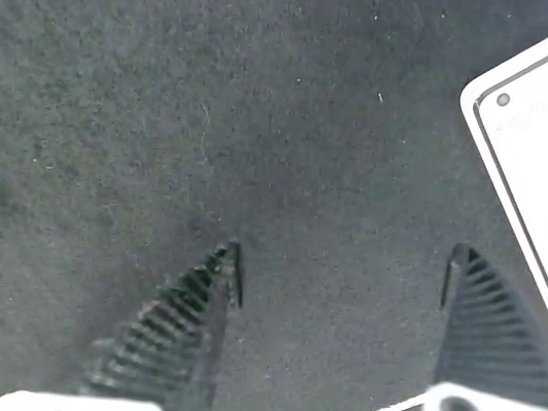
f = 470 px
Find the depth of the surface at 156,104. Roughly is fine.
18 centimeters
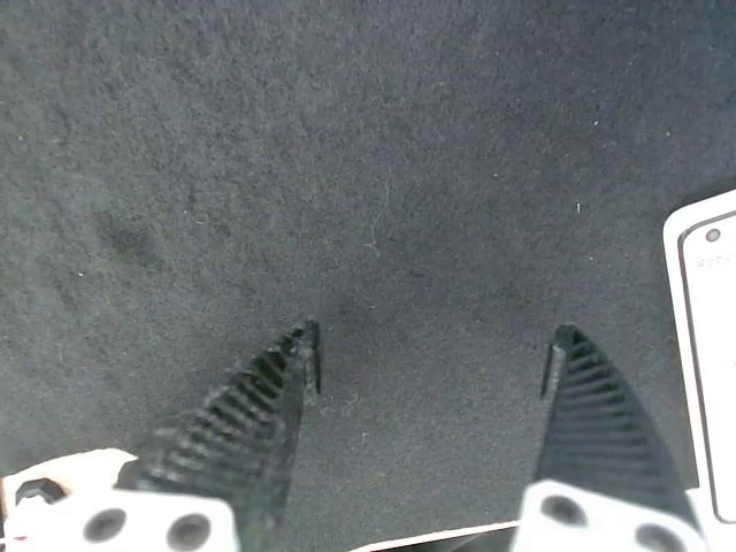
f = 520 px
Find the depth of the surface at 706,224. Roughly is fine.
18 centimeters
